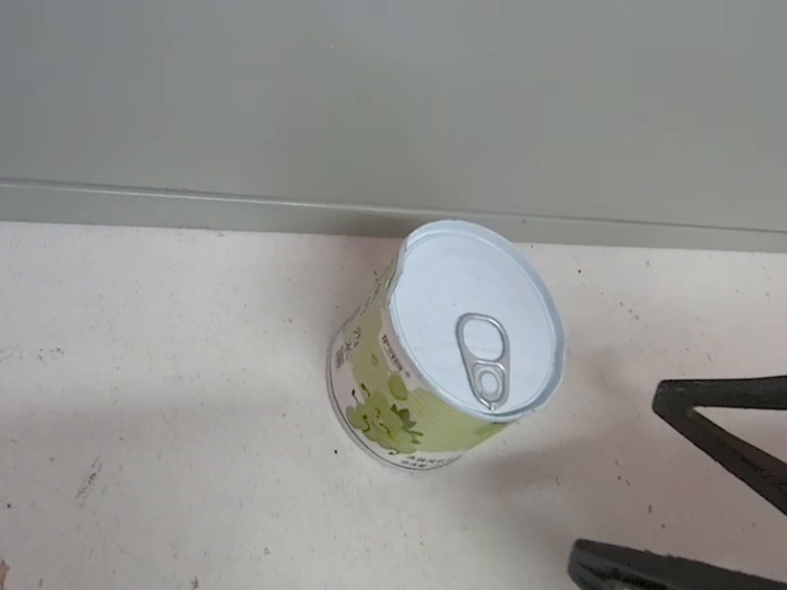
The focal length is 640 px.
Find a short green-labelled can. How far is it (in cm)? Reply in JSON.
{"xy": [448, 354], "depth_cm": 22.1}
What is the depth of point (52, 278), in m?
0.235
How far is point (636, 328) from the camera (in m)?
0.360
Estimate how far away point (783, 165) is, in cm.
34.8
